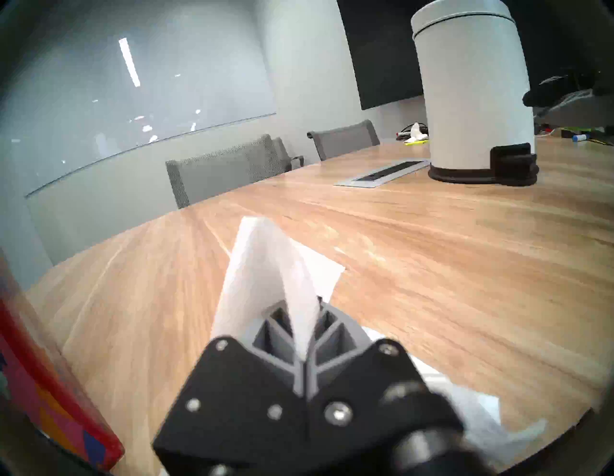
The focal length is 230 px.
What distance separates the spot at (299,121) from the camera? About 89.1 inches.
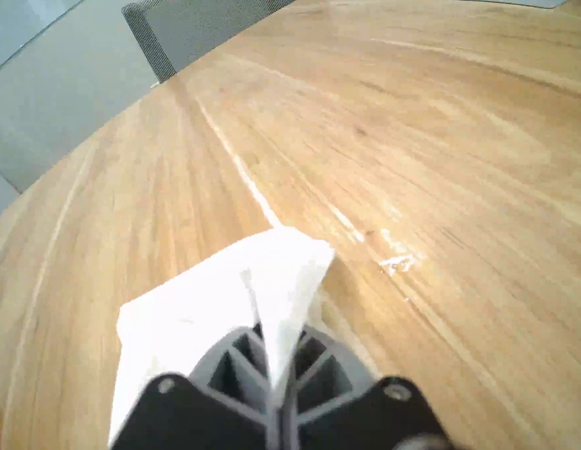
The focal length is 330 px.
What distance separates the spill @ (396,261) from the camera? About 4.7 inches.
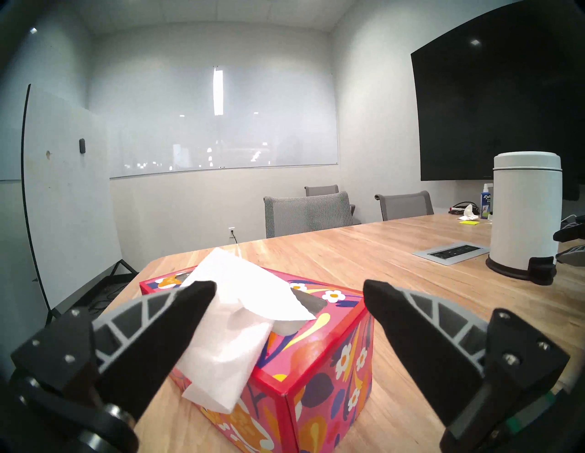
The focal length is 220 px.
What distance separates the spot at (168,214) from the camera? About 95.4 inches.
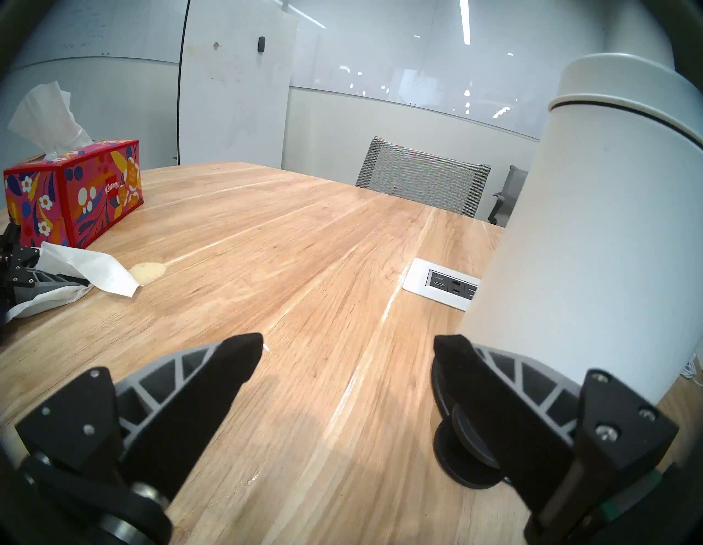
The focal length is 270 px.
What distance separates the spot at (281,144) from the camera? About 105.5 inches.
